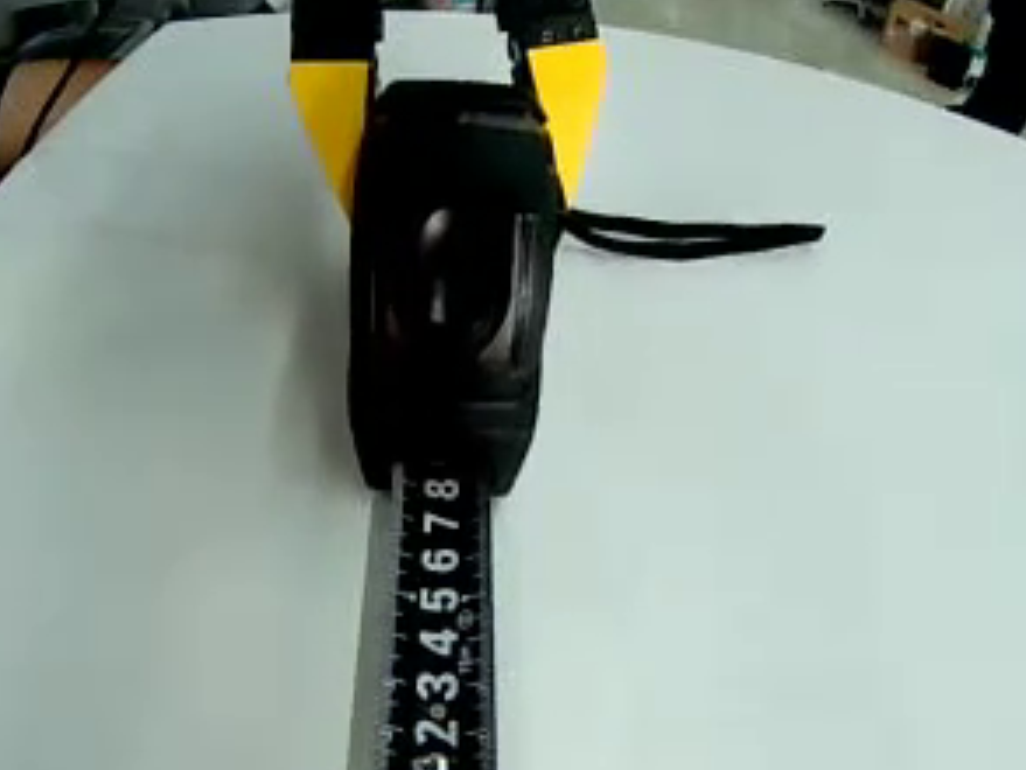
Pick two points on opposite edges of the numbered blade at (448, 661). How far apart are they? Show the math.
True size ≈ 2.1 cm
Opposite edges: (386, 661), (491, 661)
Size in the image = 491 − 386 = 105 px
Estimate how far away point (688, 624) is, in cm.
16.7
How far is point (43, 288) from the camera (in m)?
0.237
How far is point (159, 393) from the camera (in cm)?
20.6
